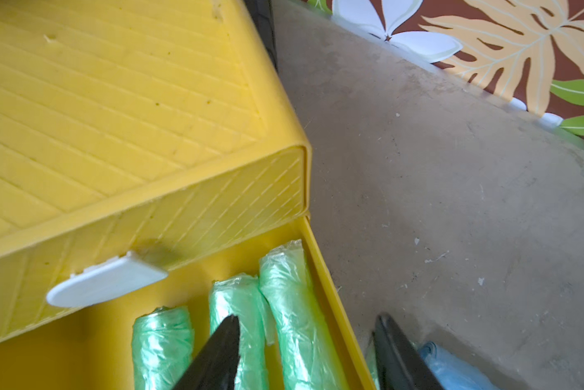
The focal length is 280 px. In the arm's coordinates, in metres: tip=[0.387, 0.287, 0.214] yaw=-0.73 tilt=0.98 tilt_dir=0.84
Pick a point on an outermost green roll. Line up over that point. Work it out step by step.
Outermost green roll: pixel (299, 312)
Going straight down, the gripper lands at: (306, 336)
Gap right in the picture ≈ -0.005 m
Gap up in the picture ≈ 0.013 m
Picture right, in the arm's axes = (cos(yaw), sin(yaw)) = (cos(-0.73), sin(-0.73)) = (0.745, -0.667)
Picture up, in the arm's axes = (-sin(yaw), cos(yaw)) = (0.667, 0.745)
Move = gap right × picture right + gap up × picture up = -0.005 × (0.745, -0.667) + 0.013 × (0.667, 0.745) = (0.005, 0.013) m
Target = tip + move = (0.387, 0.287) + (0.005, 0.013) = (0.392, 0.300) m
Distance to move = √(0.005² + 0.013²) = 0.014 m
Lined up before the move (within 0.02 m)? 0.014 < 0.02, so yes
